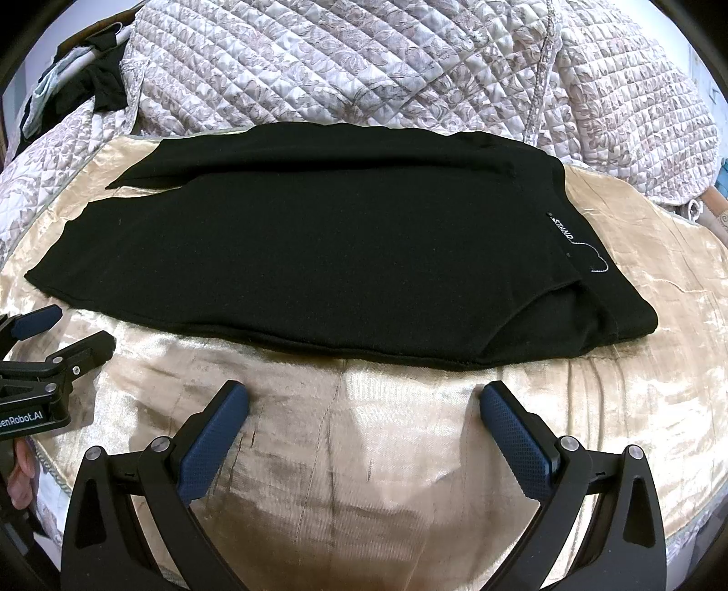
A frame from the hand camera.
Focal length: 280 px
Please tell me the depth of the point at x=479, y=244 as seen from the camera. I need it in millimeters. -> About 156 millimeters
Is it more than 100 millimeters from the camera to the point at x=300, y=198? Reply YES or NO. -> YES
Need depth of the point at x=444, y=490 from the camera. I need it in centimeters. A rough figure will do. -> About 8 centimeters
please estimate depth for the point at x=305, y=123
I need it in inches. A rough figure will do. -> About 13 inches
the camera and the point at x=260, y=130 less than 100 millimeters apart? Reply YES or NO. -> NO
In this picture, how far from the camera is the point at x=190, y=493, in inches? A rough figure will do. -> About 2 inches
